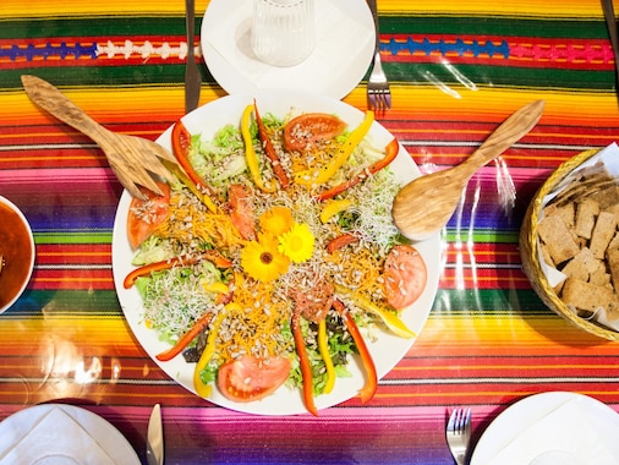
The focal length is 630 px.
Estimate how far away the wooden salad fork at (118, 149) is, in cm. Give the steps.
Edges: (32, 75), (161, 195)
True span across the line of sight ≈ 18.4 cm
Span in pixels = √((161 − 32)² + (195 − 75)²) = 176 px
Distance from the camera = focal length × true span ÷ span in pixels = 630 × 18.4 ÷ 176 = 65.9 cm
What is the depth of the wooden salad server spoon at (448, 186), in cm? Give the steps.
Edges: (403, 235), (540, 100)
True span across the line of sight ≈ 20.4 cm
Span in pixels = √((540 − 403)² + (235 − 100)²) = 192 px
Distance from the camera = focal length × true span ÷ span in pixels = 630 × 20.4 ÷ 192 = 66.9 cm
